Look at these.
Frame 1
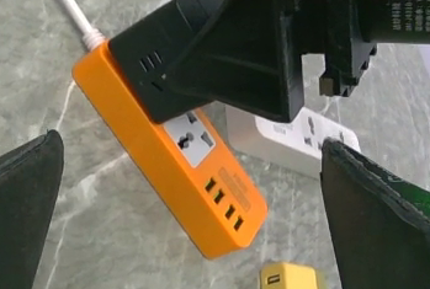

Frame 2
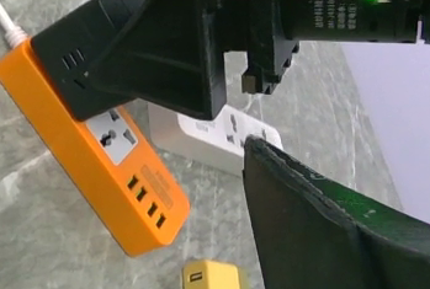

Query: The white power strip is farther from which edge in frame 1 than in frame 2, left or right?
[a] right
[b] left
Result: [b] left
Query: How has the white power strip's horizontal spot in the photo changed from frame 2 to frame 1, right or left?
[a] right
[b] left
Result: [a] right
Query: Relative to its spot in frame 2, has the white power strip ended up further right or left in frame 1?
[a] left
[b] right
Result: [b] right
